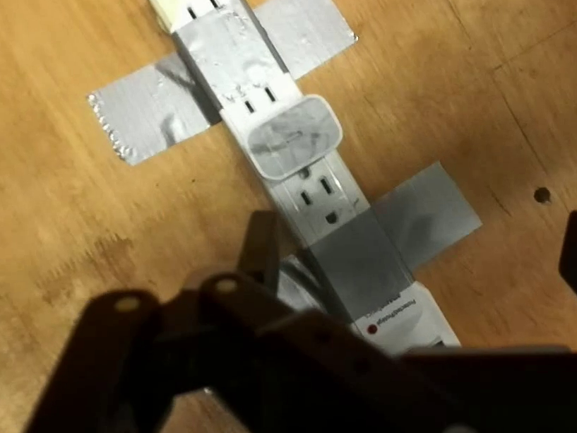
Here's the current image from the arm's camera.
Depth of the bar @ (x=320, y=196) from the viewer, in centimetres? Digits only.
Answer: 27.7
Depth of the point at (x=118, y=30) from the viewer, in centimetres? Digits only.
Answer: 30.7
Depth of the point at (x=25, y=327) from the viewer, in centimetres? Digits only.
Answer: 31.0
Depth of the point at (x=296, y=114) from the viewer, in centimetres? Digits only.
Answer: 27.5
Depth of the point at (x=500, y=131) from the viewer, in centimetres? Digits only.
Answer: 30.4
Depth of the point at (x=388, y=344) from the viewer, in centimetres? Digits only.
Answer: 27.0
